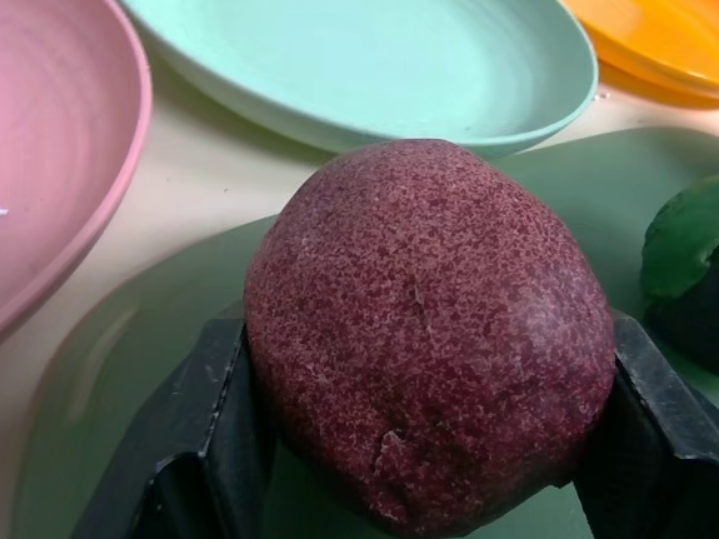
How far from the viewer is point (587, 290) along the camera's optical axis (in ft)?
0.236

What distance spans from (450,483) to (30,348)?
0.088m

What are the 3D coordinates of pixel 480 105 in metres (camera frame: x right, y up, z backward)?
(0.050, 0.068, -0.201)

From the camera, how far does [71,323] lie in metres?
0.105

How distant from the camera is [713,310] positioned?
11.9 centimetres

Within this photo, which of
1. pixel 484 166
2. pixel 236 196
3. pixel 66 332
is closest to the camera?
pixel 484 166

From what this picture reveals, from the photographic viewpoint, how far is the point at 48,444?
9.2cm

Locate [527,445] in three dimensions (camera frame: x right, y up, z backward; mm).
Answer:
(21, -23, -63)

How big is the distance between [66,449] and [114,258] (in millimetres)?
45

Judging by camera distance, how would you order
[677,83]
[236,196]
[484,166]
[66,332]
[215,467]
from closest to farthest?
1. [215,467]
2. [484,166]
3. [66,332]
4. [236,196]
5. [677,83]

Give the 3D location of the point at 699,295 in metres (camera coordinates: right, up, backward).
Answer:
(0.084, -0.007, -0.120)

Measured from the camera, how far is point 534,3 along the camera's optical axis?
24.3 cm

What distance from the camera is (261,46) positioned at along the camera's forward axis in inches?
7.29

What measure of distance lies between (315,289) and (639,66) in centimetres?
24.0

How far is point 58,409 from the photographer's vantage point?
0.313 ft

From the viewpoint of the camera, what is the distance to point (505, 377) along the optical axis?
62 mm

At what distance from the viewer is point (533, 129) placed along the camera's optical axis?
0.622ft

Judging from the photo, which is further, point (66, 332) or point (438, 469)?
point (66, 332)

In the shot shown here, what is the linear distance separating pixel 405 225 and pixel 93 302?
0.255 ft

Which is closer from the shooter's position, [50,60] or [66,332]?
[66,332]

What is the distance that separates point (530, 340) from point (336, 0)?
8.18 inches

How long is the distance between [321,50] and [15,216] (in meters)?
0.128
